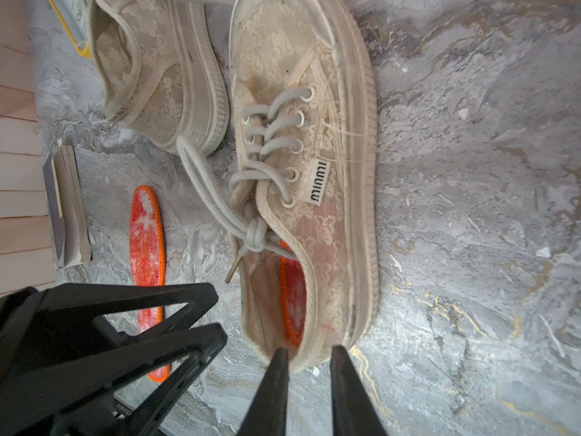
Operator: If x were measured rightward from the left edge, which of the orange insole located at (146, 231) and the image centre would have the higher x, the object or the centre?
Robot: The centre.
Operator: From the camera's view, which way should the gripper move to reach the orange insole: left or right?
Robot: Left.
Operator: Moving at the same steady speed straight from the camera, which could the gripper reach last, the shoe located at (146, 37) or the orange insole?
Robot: The orange insole.
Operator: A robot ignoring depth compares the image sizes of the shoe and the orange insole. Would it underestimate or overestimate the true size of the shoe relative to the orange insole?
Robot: Overestimate.
